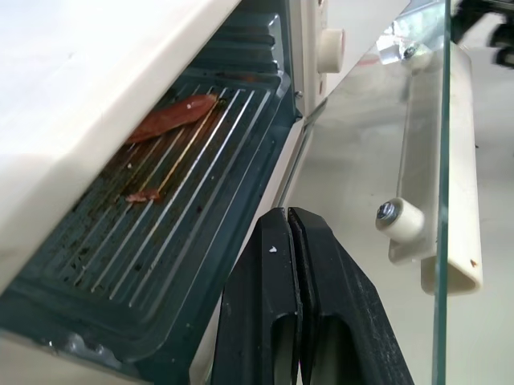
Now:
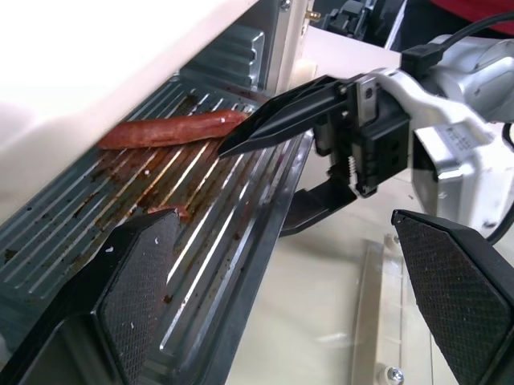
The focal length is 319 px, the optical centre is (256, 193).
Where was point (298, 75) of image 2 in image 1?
[325, 47]
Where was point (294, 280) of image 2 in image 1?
hidden
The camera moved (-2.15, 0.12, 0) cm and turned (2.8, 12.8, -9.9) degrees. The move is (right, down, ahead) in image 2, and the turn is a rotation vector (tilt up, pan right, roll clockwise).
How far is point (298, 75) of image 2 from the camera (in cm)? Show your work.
Same point in image 1: (325, 47)
Lens distortion: small
Corrected for the turn = (325, 47) rotated by (-2.8, -12.8, 9.9) degrees = (274, 77)
Disparity in x = 274 − 298 = -24 px
Pixels from centre = 274 − 256 = 18 px
Depth = (focal length × move right − pixels from centre × move ahead) / disparity = (319 × (-2.15) − 18 × 0) / (-24) = (-685.85 − 0) / (-24) = -685.85 / (-24) = 28.6 cm
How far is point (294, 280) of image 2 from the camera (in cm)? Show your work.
Same point in image 1: hidden, so can't triangulate
Depth by eye ≈ 24.5 cm
